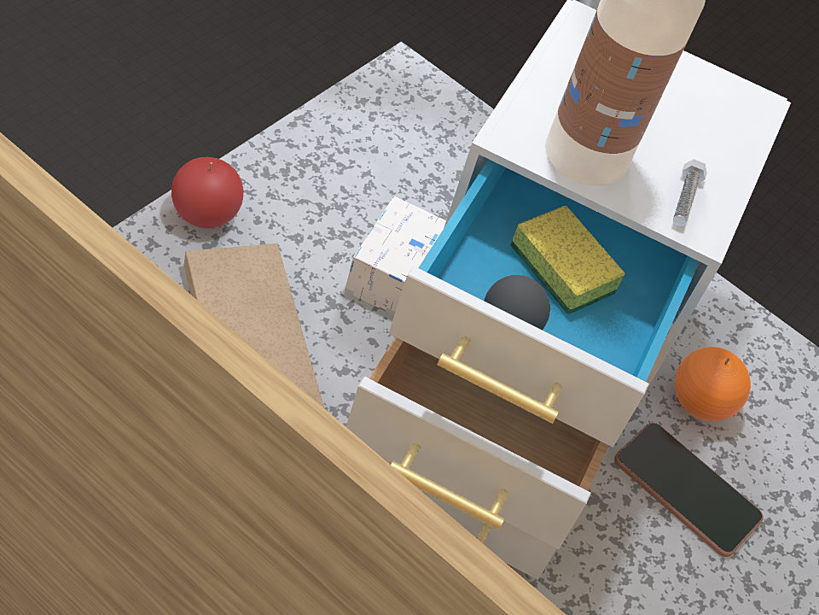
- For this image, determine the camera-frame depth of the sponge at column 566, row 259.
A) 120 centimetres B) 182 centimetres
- A)
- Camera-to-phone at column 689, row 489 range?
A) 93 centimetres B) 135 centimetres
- B)
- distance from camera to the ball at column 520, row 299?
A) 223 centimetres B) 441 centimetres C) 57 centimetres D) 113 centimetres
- D)
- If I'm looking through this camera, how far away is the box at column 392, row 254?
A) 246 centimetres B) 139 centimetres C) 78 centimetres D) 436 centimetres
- B)
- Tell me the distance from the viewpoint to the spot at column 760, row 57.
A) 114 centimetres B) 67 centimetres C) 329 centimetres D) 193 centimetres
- C)
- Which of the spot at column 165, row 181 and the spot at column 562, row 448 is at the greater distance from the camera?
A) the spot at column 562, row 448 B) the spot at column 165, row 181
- B)
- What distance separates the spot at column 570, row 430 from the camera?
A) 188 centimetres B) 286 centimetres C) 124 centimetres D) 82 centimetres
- C)
